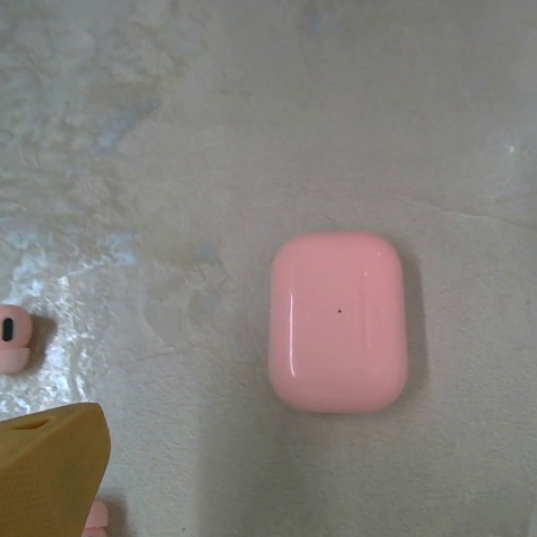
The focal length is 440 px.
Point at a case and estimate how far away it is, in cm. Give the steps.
Pixel: (337, 322)
Edges: (338, 233), (338, 412)
Size in pixels = 412 - 233 = 179 px
Physical size ≈ 5.8 cm
Depth = focal length × physical size / size in pixels = 440 × 5.8 / 179 = 14.3 cm
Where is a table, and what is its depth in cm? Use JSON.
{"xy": [507, 134], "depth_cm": 18.8}
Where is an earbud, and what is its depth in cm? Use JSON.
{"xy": [3, 339], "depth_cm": 14.0}
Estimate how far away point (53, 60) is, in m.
0.19
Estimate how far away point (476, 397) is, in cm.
15.3
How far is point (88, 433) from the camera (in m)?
0.09
